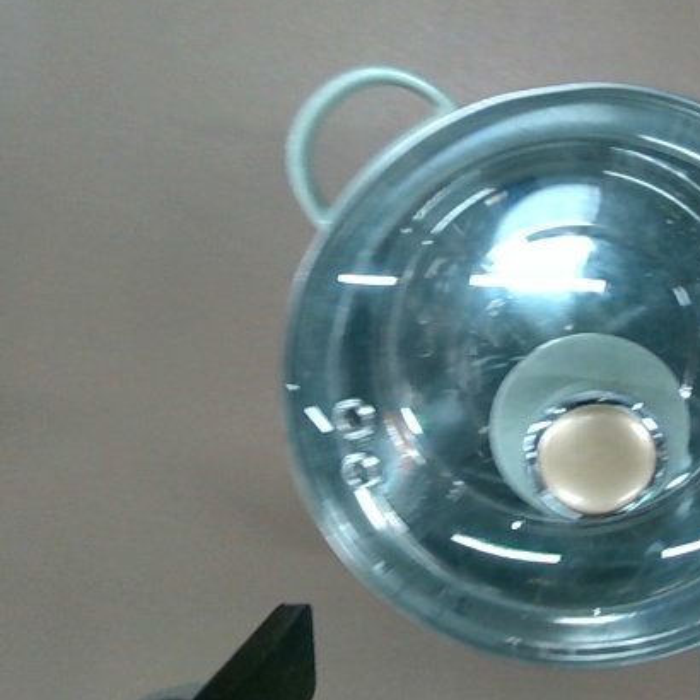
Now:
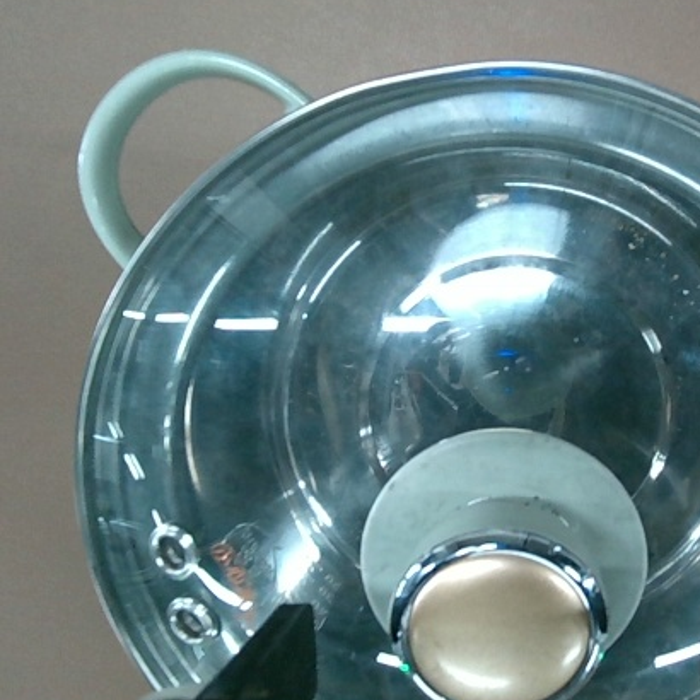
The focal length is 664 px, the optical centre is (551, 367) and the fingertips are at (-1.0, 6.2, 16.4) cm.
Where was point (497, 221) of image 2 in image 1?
[567, 198]
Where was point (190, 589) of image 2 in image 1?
[363, 446]
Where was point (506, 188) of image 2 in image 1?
[574, 173]
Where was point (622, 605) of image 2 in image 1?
[669, 461]
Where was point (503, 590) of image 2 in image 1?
[601, 432]
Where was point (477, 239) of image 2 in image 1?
[551, 212]
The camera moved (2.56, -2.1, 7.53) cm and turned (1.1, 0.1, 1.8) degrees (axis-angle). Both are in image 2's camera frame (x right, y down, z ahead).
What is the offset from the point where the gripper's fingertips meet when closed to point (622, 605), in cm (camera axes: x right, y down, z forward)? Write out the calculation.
Match in image 1: (669, 461)
Lens distortion: small
Corrected for the turn = (669, 461) rotated by (-1.1, -0.1, -1.8) degrees = (671, 470)
Disparity in y = 470 - 605 = -135 px
Pixels from centre = 470 - 367 = 103 px
Depth = (focal length * move down - pixels from centre * move ahead) / disparity = (664 * (-2.1) - 103 * 7.53) / (-135) = (-1394.4 - 775.59) / (-135) = -2169.99 / (-135) = 16.1 cm
Right of the camera = (x - centre x) * depth / focal length = (622 - 551) * 16.1 / 664 = 1.7 cm
Down from the camera = (y - centre y) * depth / focal length = (605 - 367) * 16.1 / 664 = 5.8 cm
Offset = (right, down, depth) - fingertips = (1.7, 5.8, 16.1) - (-1.0, 6.2, 16.4) = (2.7, -0.4, -0.3) cm
If I closed now, would that point be between the fingertips? maybe
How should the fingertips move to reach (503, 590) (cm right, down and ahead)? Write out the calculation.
Match in image 1: (601, 432)
Lens distortion: small
Corrected for the turn = (601, 432) rotated by (-1.1, -0.1, -1.8) degrees = (602, 443)
Disparity in y = 443 - 590 = -147 px
Pixels from centre = 443 - 367 = 76 px
Depth = (focal length * move down - pixels from centre * move ahead) / disparity = (664 * (-2.1) - 76 * 7.53) / (-147) = (-1394.4 - 572.28) / (-147) = -1966.68 / (-147) = 13.4 cm
Right of the camera = (x - centre x) * depth / focal length = (503 - 551) * 13.4 / 664 = -1.0 cm
Down from the camera = (y - centre y) * depth / focal length = (590 - 367) * 13.4 / 664 = 4.5 cm
Offset = (right, down, depth) - fingertips = (-1.0, 4.5, 13.4) - (-1.0, 6.2, 16.4) = (0.0, -1.7, -3.0) cm
If I closed now, would that point be between the fingertips? no
